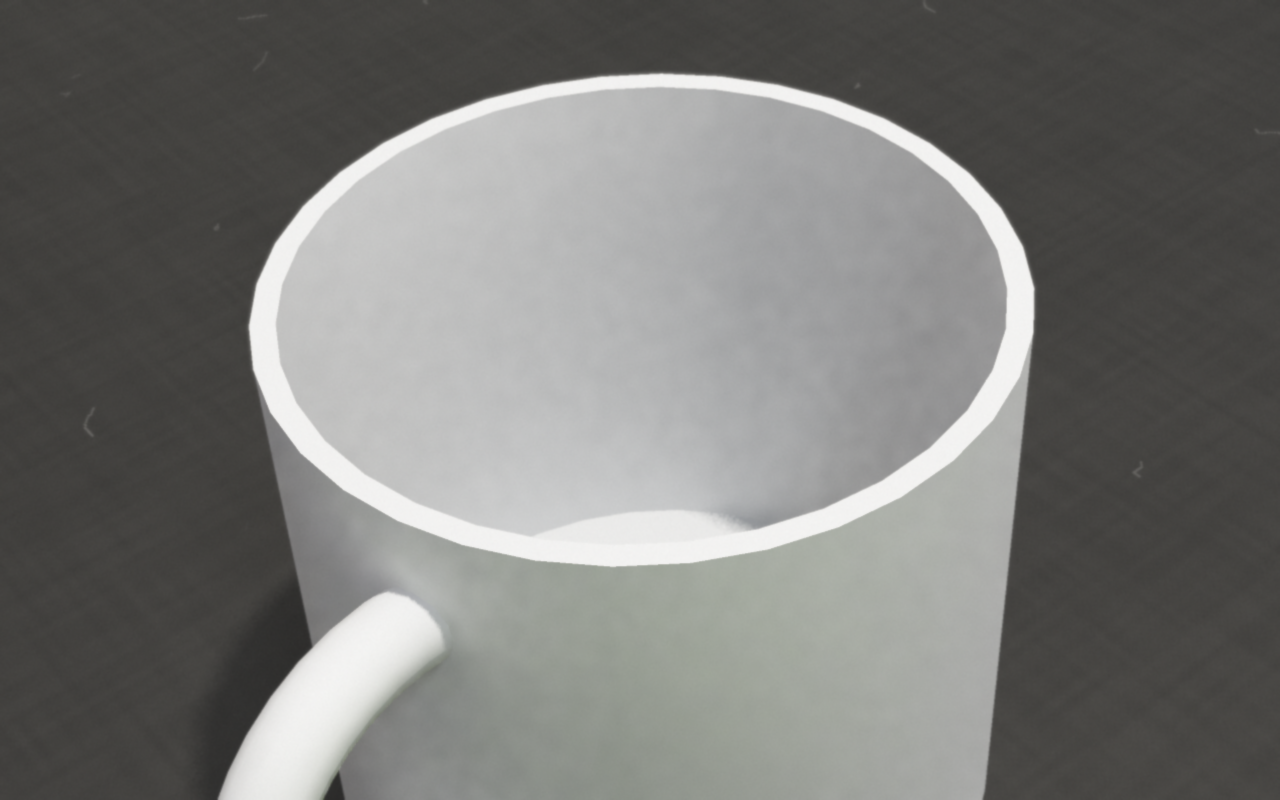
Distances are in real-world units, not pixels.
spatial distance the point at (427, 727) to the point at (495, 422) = 3.0 inches
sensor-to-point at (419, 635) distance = 8.8 inches
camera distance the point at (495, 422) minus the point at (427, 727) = 2.6 inches
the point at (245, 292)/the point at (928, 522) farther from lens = the point at (245, 292)
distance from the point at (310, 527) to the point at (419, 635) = 0.9 inches
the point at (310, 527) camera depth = 9.3 inches
